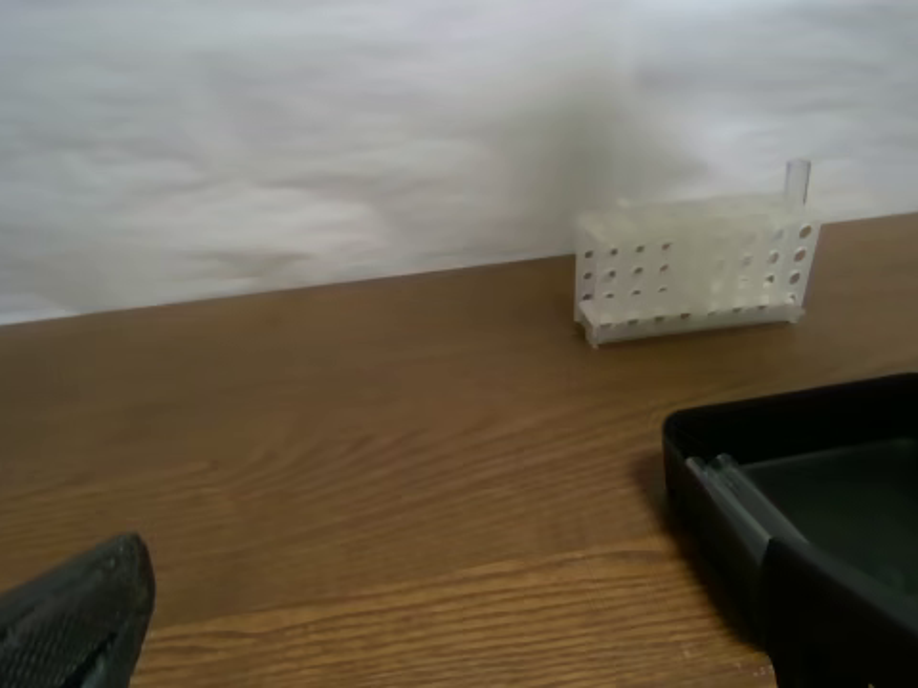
Prompt: What lateral offset separates the white test tube rack located at 695,274 from the gripper's fingertips, in cm? Format: JSON Positive means right.
Response: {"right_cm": 17.8}

Prompt: Determine the axial distance between the fingertips and the white test tube rack located at 695,274. Give it in cm. Format: JSON
Response: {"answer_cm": 38.8}

